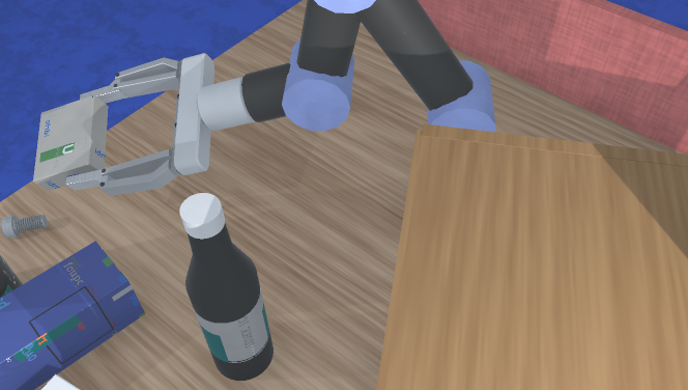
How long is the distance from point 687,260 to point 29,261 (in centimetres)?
66.0

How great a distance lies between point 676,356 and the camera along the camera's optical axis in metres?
0.294

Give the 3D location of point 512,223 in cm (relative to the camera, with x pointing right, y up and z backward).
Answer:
(9.3, -1.6, -34.7)

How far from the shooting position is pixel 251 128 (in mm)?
851

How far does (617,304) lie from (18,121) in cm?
194.7

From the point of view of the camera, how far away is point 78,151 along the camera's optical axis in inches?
26.02

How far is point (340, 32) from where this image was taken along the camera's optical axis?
0.533 metres

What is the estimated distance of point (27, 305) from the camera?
602 millimetres

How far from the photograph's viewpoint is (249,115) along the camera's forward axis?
2.022ft

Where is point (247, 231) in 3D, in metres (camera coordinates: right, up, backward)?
(-0.113, -0.043, -0.738)

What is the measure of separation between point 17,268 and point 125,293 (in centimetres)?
17.1

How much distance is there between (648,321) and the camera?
307mm

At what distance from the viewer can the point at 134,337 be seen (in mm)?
651

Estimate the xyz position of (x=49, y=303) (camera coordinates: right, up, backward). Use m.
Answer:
(-0.280, -0.103, -0.603)

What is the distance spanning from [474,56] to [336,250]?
0.403 metres

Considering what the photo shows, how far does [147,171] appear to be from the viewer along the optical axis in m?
0.643
